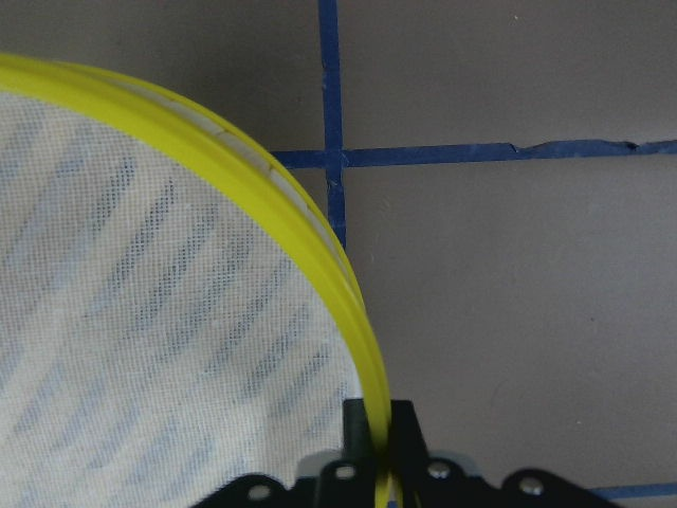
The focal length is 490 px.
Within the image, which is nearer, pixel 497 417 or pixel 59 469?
pixel 59 469

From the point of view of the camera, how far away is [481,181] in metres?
0.286

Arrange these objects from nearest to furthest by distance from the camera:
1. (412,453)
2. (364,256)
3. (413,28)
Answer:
(412,453), (413,28), (364,256)

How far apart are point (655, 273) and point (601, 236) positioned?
0.044m

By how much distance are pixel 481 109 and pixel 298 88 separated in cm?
10.3

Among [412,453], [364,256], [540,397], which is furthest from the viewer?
[540,397]

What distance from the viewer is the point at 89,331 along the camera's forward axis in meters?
0.158

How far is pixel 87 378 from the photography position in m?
0.163

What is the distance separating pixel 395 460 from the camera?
0.128 meters

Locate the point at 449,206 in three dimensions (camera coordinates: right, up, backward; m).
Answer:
(0.064, 0.028, -0.289)

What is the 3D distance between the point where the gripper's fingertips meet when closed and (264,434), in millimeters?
38

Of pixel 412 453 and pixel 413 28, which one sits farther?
pixel 413 28

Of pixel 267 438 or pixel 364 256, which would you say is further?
pixel 364 256

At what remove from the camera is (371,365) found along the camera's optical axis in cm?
12.7

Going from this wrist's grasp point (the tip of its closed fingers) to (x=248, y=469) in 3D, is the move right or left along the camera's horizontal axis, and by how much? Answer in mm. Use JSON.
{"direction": "left", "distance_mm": 44}

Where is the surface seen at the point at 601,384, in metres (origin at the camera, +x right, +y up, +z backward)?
(0.170, -0.085, -0.320)

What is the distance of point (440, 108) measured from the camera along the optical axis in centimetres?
27.6

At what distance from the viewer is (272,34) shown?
0.265 metres

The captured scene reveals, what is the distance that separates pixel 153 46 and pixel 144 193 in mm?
160

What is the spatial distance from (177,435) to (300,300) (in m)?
0.068

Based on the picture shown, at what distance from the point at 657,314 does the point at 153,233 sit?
1.005 ft

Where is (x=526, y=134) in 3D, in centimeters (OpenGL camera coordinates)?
(10.6, 6.8, -28.1)

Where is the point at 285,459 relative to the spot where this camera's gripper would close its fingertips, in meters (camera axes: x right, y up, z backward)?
(-0.031, -0.014, -0.010)

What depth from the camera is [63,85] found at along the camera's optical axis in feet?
0.330

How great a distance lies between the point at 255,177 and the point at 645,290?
0.290 metres

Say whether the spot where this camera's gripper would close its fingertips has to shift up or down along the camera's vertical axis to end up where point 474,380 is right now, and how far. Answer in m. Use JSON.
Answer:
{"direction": "down", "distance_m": 0.024}

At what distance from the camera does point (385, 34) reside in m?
0.266
